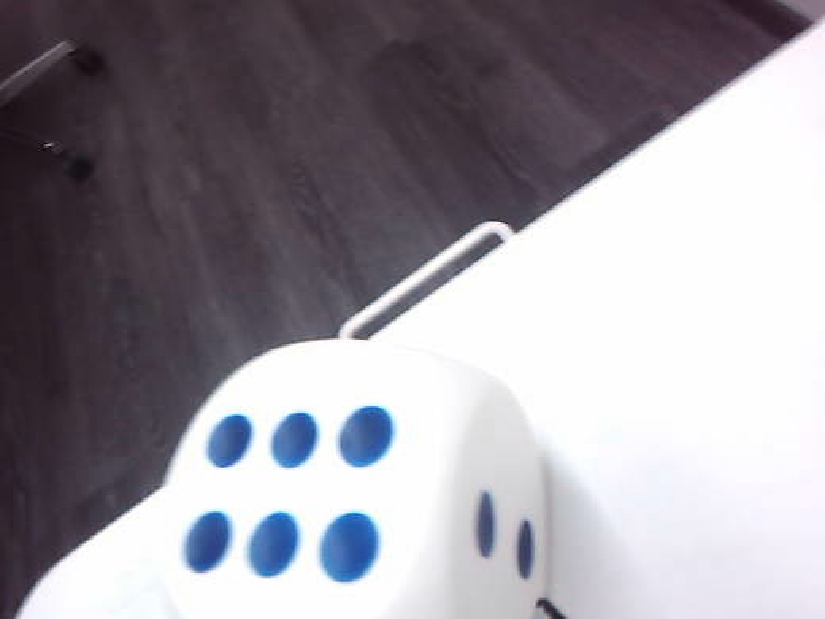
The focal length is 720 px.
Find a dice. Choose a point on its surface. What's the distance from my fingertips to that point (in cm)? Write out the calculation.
Where the fingertips would meet: pixel (258, 608), depth ≈ 9.6 cm
Dice: pixel (357, 500), depth ≈ 16.4 cm
Forward = object depth - fingertip depth = 16.4 - 9.6 = 6.8 cm
Right of the fingertips ≈ 1.6 cm
Down from the fingertips ≈ 0.2 cm
Distance = √(forward² + right² + down²) = √(6.8² + 1.6² + 0.2²) = 7.0 cm
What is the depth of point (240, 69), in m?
1.633
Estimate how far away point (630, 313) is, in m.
0.240
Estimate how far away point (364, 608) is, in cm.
15.3
